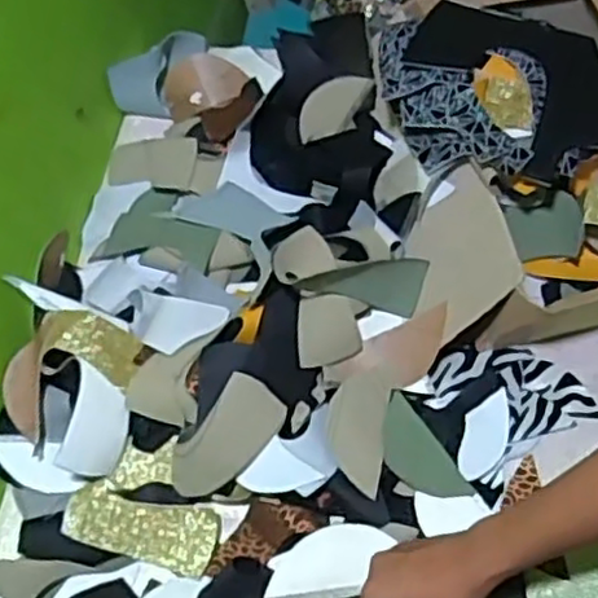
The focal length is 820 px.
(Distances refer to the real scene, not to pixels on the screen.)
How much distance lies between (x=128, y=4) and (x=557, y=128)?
49.7cm

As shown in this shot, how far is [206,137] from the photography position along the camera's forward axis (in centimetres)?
84.6

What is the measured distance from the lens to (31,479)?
721mm

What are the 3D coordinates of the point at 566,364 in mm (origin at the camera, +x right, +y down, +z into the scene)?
(237, 58, 698)

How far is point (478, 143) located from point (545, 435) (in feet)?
0.82

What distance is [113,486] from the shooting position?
0.70 meters

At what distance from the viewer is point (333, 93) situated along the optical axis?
31.12 inches

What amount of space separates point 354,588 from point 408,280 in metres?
0.25

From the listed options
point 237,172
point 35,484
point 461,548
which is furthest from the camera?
point 237,172

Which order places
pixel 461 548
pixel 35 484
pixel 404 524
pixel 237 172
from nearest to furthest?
pixel 461 548 < pixel 404 524 < pixel 35 484 < pixel 237 172

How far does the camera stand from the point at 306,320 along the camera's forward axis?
0.70 metres

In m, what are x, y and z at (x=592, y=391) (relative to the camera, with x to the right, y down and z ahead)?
(0.256, 0.081, 0.683)

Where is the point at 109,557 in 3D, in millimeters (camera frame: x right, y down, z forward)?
(-145, 205, 692)

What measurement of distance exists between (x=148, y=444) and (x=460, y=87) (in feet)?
1.30

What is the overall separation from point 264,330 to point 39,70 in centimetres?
32.3

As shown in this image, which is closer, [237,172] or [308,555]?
[308,555]

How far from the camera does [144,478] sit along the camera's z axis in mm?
701

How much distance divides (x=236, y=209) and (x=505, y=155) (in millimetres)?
282

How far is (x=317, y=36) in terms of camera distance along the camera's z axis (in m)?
0.83

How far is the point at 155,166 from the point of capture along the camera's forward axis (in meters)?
0.86

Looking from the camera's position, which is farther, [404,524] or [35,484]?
[35,484]

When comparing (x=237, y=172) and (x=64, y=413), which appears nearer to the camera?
(x=64, y=413)

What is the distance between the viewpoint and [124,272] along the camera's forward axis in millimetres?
818
